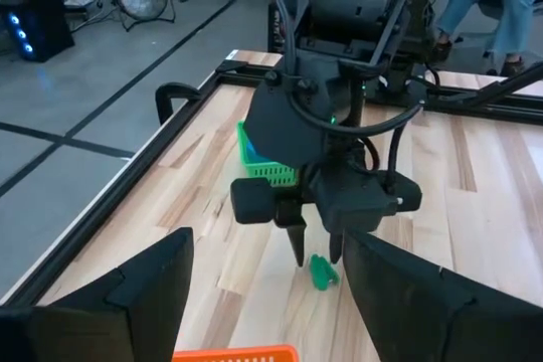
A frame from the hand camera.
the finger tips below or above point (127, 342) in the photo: Above.
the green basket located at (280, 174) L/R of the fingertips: Right.
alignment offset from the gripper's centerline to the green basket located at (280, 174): 45 millimeters to the right, 91 millimeters down.
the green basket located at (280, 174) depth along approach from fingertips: 347 millimeters.
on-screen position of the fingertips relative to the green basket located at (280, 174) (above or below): Below.
